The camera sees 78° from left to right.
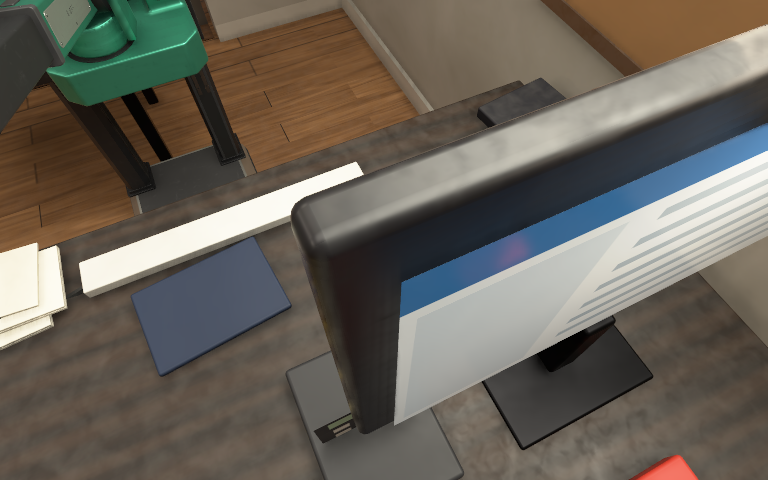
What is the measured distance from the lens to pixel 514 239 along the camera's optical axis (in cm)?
28.8

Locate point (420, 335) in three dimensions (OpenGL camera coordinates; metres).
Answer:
(0.028, -0.072, -0.359)

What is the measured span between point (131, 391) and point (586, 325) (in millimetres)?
817

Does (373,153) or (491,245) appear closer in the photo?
(491,245)

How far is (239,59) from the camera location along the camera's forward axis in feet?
8.36

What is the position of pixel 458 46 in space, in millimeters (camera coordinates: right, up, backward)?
(280, 728, -1783)

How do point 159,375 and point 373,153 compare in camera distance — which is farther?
point 373,153

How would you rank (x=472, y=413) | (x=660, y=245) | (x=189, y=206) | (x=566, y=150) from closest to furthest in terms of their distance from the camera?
1. (x=566, y=150)
2. (x=660, y=245)
3. (x=472, y=413)
4. (x=189, y=206)

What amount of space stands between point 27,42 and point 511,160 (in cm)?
82.3

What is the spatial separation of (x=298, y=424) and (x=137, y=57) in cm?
90.0

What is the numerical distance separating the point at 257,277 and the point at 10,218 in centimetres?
167.5

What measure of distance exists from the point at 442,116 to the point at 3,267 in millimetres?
1074

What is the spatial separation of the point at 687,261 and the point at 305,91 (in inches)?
82.96

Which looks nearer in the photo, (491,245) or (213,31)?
(491,245)

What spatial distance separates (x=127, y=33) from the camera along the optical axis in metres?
1.09

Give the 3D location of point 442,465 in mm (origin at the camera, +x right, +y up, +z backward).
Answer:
(99, -382, -802)

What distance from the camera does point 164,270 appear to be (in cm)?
103.3

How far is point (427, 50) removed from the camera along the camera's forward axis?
2.03 metres

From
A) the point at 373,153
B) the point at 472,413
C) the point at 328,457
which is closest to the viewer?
the point at 328,457

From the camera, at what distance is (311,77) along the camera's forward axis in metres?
2.47

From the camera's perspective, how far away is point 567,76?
1311 millimetres

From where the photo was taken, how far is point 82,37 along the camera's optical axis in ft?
3.44

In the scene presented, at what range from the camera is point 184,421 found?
0.87m
